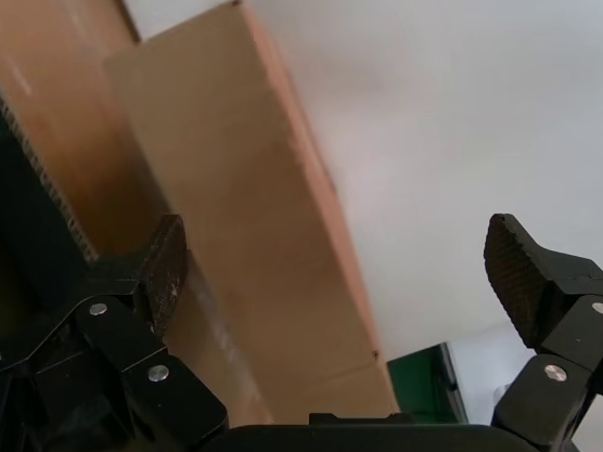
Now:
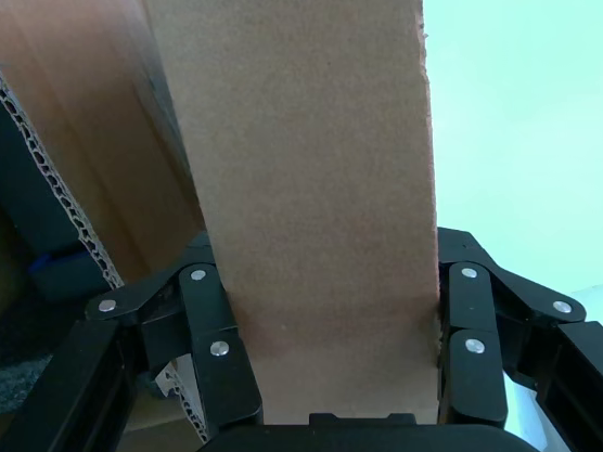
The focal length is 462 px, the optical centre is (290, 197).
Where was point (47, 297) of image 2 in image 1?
hidden
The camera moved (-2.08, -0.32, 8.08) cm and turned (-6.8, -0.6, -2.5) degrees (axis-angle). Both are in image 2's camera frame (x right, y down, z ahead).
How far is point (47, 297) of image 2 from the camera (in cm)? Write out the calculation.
Same point in image 1: hidden, so can't triangulate
Depth by eye ≈ 45.9 cm
